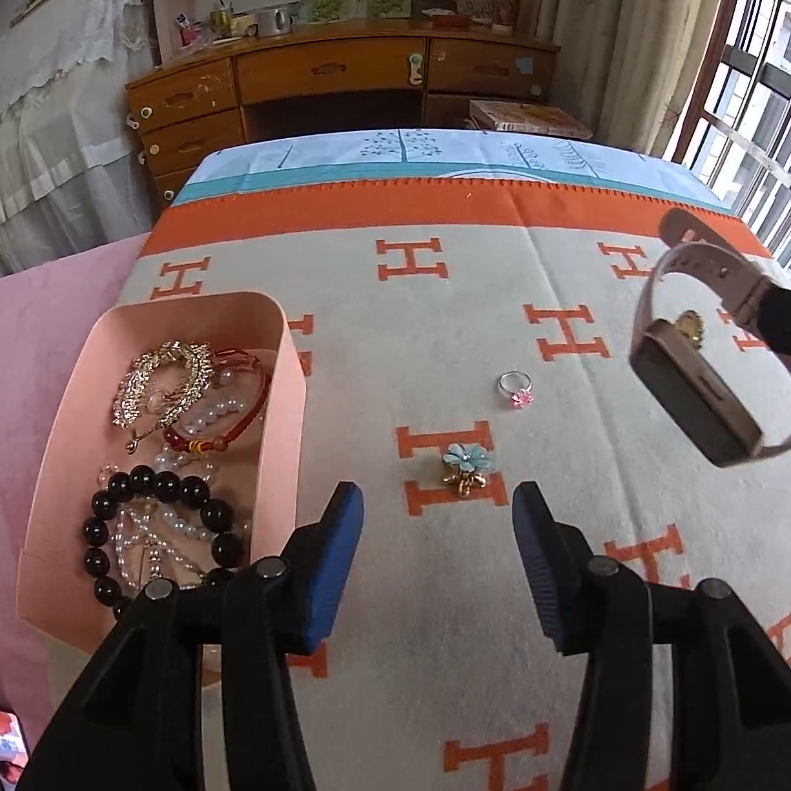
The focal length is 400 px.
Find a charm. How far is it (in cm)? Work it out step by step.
Pixel: (465, 465)
Edge pixels: (443, 470), (489, 470)
Size in the image = 489 − 443 = 46 px
Real size ≈ 2.0 cm
Depth = focal length × real size / size in the image = 400 × 2.0 / 46 = 17.4 cm
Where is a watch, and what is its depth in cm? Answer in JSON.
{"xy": [666, 359], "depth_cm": 9.0}
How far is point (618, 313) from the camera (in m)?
0.237
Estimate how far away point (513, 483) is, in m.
0.170
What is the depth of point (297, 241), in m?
0.255
